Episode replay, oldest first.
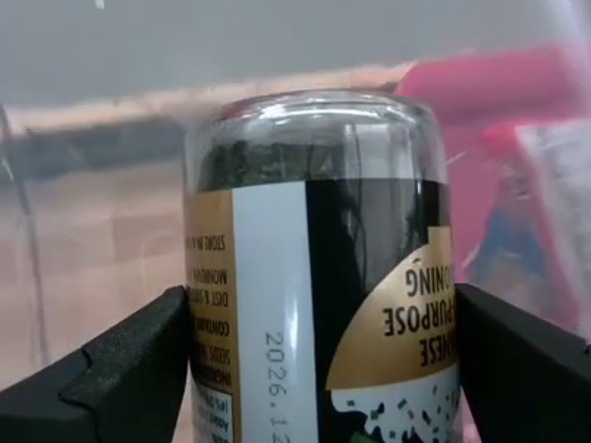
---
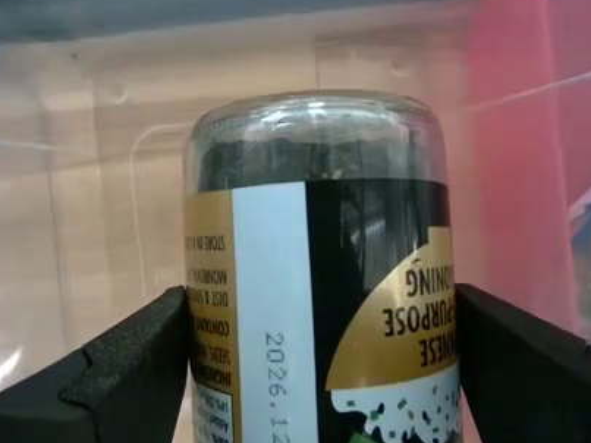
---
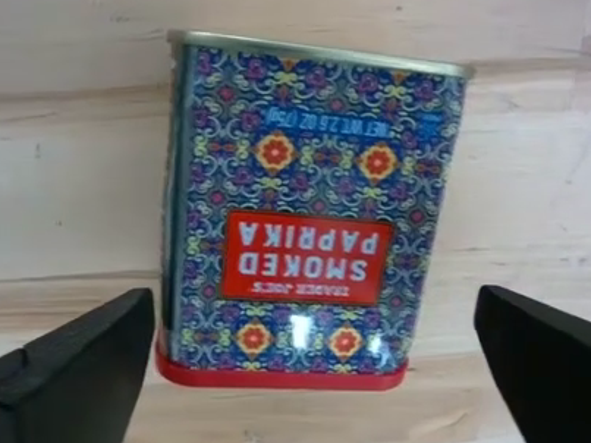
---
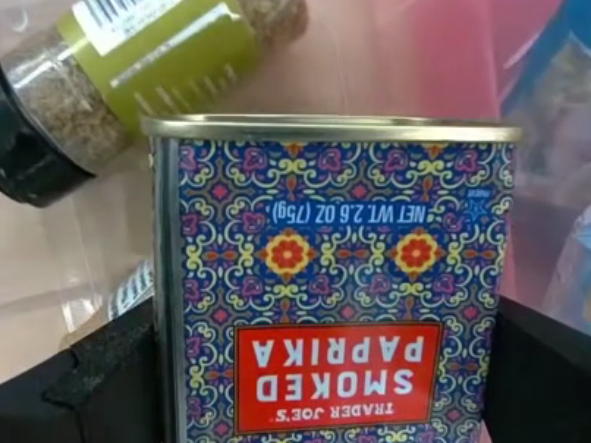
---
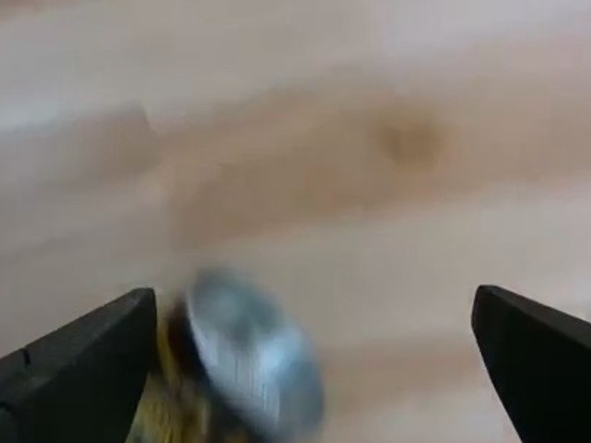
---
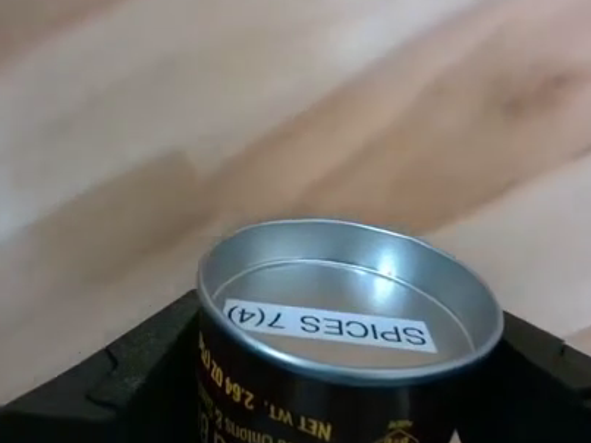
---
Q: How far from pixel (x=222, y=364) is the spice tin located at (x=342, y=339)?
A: 20 mm
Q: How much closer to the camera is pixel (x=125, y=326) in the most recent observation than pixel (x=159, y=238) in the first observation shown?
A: 149 mm
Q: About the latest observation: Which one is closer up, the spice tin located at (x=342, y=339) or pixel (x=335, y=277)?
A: the spice tin located at (x=342, y=339)
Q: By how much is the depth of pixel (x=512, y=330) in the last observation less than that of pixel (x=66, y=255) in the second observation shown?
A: 105 mm
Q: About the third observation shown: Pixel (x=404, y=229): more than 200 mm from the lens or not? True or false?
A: false
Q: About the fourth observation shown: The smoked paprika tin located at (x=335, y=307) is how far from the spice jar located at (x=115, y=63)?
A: 94 mm
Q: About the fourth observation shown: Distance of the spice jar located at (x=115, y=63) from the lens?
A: 127 mm
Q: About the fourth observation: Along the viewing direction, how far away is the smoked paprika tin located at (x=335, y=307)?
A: 77 mm
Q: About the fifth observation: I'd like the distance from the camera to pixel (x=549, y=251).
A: 140 mm
